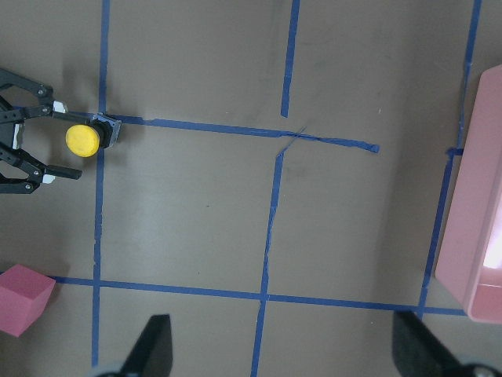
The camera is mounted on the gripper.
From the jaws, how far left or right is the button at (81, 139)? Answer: My estimate is 0.210 m left.
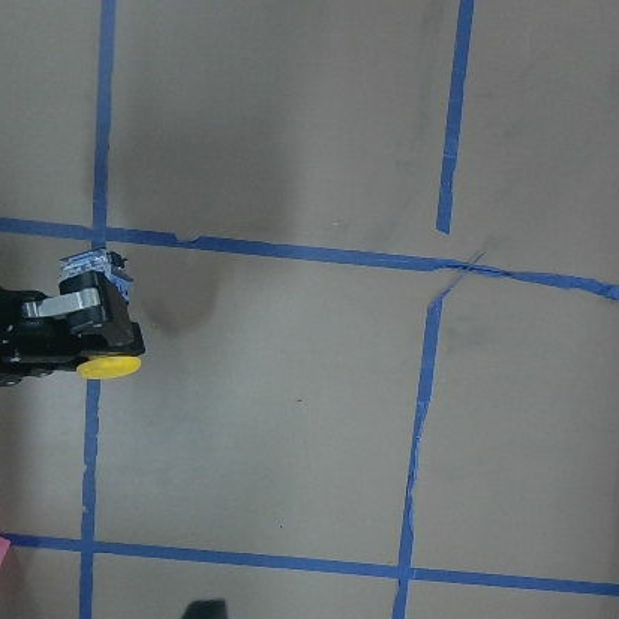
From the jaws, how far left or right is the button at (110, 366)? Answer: My estimate is 0.179 m left.
